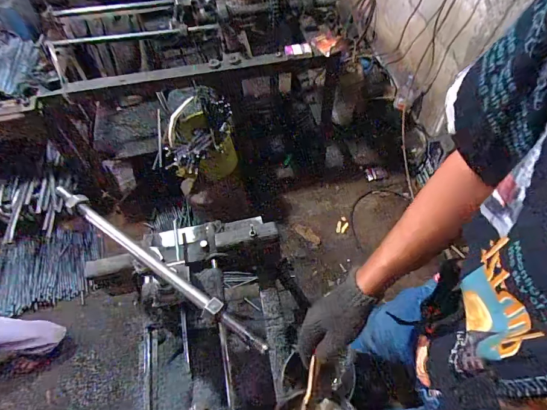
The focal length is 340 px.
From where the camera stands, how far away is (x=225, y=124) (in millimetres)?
1259

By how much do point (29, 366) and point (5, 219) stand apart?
0.63 metres

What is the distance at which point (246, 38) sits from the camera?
1.28 m

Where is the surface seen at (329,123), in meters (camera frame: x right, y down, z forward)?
(0.287, -0.417, 1.732)

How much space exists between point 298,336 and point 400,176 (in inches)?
47.21

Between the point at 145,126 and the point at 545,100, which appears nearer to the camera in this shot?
the point at 545,100

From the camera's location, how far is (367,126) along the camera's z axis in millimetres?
1794

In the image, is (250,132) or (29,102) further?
(250,132)

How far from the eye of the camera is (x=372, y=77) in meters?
2.12

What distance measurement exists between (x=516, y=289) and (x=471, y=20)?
4.839 ft

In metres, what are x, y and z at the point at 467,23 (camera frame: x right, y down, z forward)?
(0.789, -0.739, 1.382)

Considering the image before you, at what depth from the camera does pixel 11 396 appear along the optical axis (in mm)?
1144

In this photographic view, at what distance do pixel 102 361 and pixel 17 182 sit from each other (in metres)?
0.84

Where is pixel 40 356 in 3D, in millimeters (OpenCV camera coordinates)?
(-834, 542, 1214)

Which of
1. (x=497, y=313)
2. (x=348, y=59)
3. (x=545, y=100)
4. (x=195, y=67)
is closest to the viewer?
(x=545, y=100)

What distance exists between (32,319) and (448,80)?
6.550 ft

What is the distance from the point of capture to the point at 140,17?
4.601 ft

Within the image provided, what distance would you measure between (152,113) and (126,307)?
30.82 inches

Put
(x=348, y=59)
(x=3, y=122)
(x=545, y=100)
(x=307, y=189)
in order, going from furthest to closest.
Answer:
1. (x=348, y=59)
2. (x=307, y=189)
3. (x=3, y=122)
4. (x=545, y=100)

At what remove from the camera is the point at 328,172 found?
173.0 centimetres

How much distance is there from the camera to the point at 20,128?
1.30m

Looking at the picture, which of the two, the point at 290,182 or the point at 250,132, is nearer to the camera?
the point at 250,132

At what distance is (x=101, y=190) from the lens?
154.0 cm
